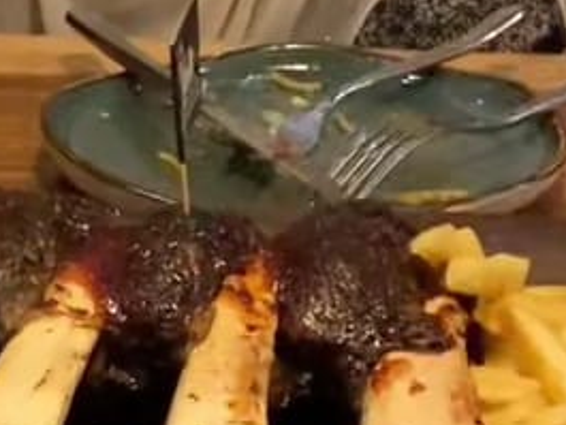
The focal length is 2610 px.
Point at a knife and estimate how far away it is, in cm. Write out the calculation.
Location: (203, 103)
Opposite edges: (65, 16), (327, 197)
Size in pixels = sqrt((327 - 65)**2 + (197 - 16)**2) = 318 px
True size ~ 12.7 cm
Distance = focal length * true size / size in pixels = 2610 * 12.7 / 318 = 104.2 cm
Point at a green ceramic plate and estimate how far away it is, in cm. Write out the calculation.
Location: (272, 92)
Opposite edges: (43, 131), (562, 135)
Size in pixels = sqrt((562 - 43)**2 + (135 - 131)**2) = 519 px
True size ~ 20.2 cm
Distance = focal length * true size / size in pixels = 2610 * 20.2 / 519 = 101.6 cm
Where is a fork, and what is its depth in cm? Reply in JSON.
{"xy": [406, 144], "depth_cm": 101.1}
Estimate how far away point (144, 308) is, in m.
0.82
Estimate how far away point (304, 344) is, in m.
0.81
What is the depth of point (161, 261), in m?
0.83
